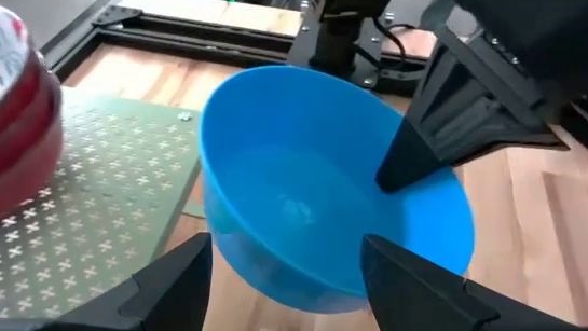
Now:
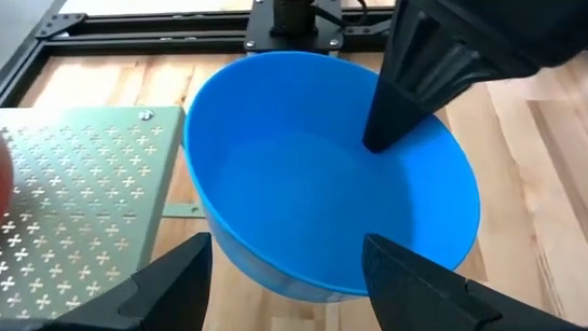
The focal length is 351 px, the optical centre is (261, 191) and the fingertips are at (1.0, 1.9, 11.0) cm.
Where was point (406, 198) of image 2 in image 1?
[407, 239]
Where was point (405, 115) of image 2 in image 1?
[420, 158]
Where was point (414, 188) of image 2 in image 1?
[416, 232]
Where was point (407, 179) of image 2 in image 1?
[408, 222]
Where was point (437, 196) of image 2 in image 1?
[435, 243]
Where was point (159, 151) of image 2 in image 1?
[192, 151]
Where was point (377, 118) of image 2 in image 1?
[393, 155]
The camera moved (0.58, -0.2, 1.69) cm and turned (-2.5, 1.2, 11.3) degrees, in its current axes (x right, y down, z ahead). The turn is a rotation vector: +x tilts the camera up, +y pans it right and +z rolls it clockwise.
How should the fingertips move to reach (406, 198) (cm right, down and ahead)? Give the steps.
Same point in image 1: (407, 239)
Lens distortion: small
Without the rotation = (407, 239) rotated by (2.5, -1.2, -11.3) degrees = (403, 195)
Shift in x = 403 − 406 = -3 px, too small to triangulate
Depth by eye ≈ 15.6 cm
Right of the camera = (x − centre x) × depth ÷ focal length = (406 − 261) × 15.6 ÷ 351 = 6.4 cm
Down from the camera = (y − centre y) × depth ÷ focal length = (198 − 191) × 15.6 ÷ 351 = 0.3 cm
Offset = (right, down, depth) − fingertips = (6.4, 0.3, 15.6) − (1.0, 1.9, 11.0) = (5.4, -1.6, 4.6) cm
If I closed now, would that point be between the fingertips? no
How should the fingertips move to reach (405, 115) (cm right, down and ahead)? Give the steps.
Same point in image 1: (420, 158)
Lens distortion: small
Without the rotation = (420, 158) rotated by (2.5, -1.2, -11.3) degrees = (401, 113)
Shift in x = 401 − 405 = -4 px, too small to triangulate
Depth by eye ≈ 15.0 cm
Right of the camera = (x − centre x) × depth ÷ focal length = (405 − 261) × 15.0 ÷ 351 = 6.2 cm
Down from the camera = (y − centre y) × depth ÷ focal length = (115 − 191) × 15.0 ÷ 351 = -3.2 cm
Offset = (right, down, depth) − fingertips = (6.2, -3.2, 15.0) − (1.0, 1.9, 11.0) = (5.2, -5.1, 4.0) cm
If I closed now, would that point be between the fingertips? no
